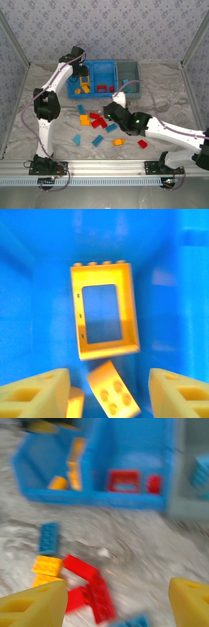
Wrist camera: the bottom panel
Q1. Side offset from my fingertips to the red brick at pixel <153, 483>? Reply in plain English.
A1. The TCP must translate sideways to align with the red brick at pixel <153, 483>, by 7.7 cm to the right.

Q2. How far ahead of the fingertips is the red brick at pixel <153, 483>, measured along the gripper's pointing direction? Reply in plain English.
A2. In the gripper's forward direction, the gap from the tips to the red brick at pixel <153, 483> measures 28.3 cm.

